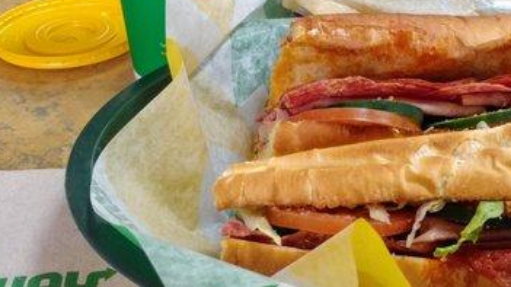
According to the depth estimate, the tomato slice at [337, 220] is 52.3 cm from the camera.
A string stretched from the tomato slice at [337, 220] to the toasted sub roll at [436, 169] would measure 4.6 cm.
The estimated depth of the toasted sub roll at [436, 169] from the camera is 52.6 cm.
